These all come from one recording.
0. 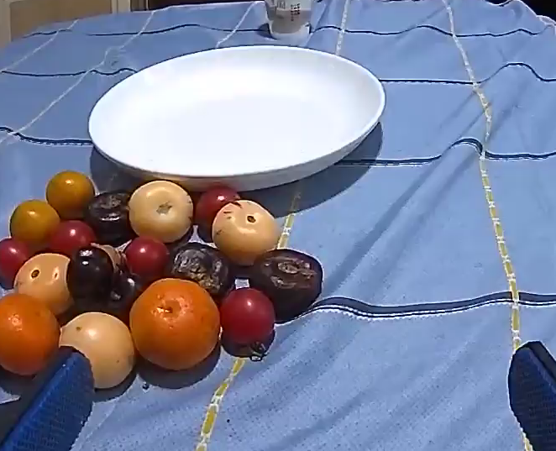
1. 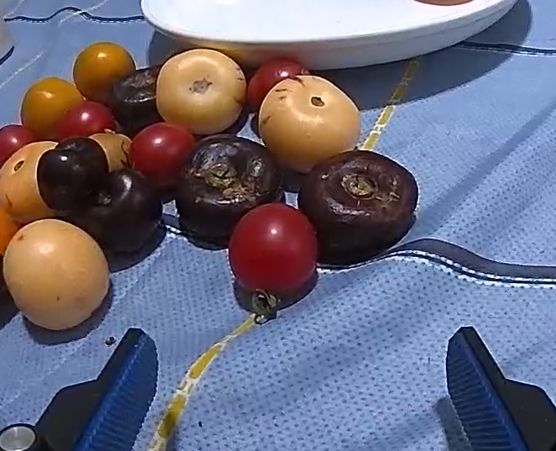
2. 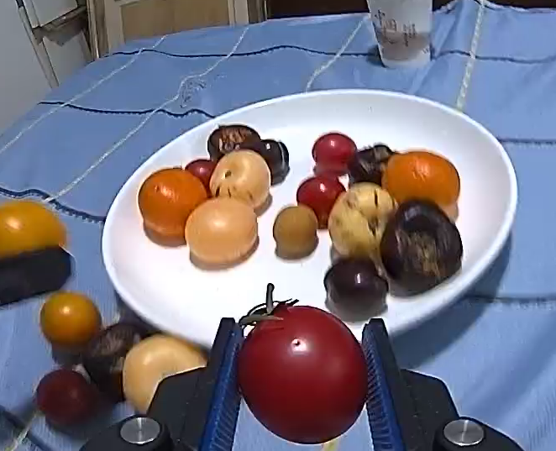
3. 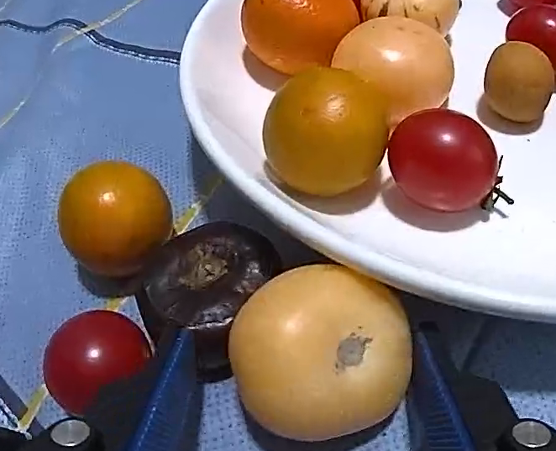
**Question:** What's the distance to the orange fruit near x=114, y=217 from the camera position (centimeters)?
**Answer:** Roughly 14.8 centimeters.

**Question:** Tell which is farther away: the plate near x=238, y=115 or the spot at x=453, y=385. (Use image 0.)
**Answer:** The plate near x=238, y=115 is farther.

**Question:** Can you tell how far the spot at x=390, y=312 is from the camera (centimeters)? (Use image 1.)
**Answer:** Approximately 15.9 centimeters.

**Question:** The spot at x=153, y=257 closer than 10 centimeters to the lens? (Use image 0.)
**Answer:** no

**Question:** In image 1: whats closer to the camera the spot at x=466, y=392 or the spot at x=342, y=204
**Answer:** The spot at x=466, y=392 is closer to the camera.

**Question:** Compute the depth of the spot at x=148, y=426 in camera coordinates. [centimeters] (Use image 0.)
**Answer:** 23.6 centimeters or so.

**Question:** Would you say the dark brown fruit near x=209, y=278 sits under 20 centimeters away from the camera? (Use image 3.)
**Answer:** yes

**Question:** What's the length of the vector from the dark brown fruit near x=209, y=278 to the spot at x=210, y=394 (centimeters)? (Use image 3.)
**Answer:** Roughly 3.3 centimeters in a straight line.

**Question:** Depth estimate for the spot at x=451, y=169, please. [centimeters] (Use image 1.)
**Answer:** The spot at x=451, y=169 sits about 20.0 centimeters away.

